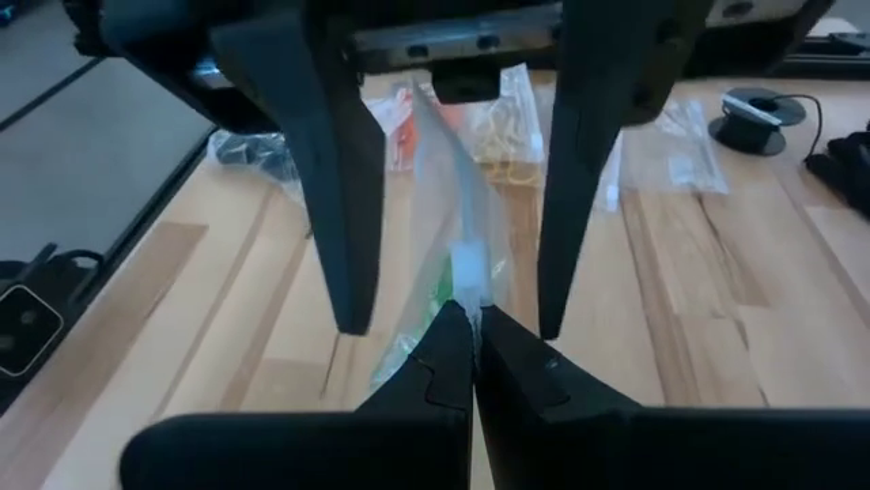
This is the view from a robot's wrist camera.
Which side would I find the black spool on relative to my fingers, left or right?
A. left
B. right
B
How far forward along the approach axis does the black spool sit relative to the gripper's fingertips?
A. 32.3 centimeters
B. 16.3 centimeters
A
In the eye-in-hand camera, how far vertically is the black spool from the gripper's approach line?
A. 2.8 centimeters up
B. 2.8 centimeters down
A
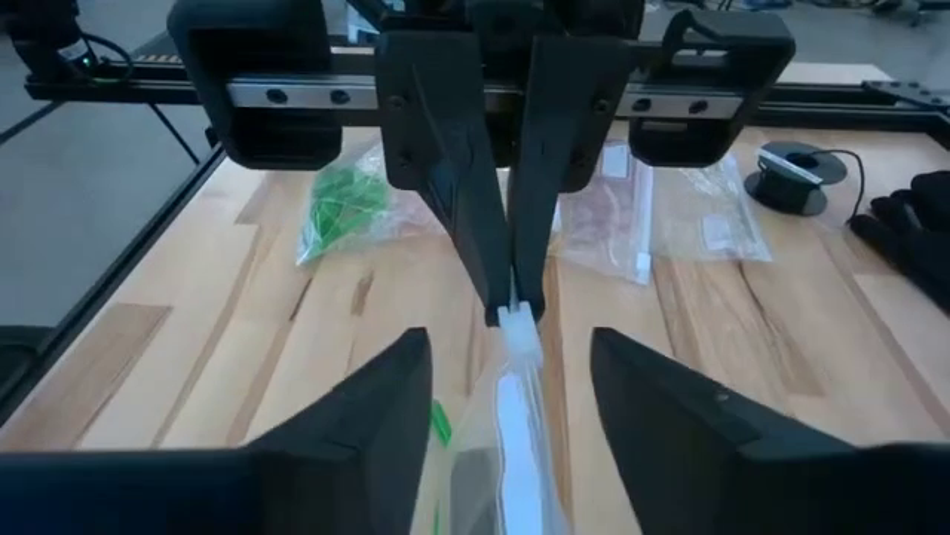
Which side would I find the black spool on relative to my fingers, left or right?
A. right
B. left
A
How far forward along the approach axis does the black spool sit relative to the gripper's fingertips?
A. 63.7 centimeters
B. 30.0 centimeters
B
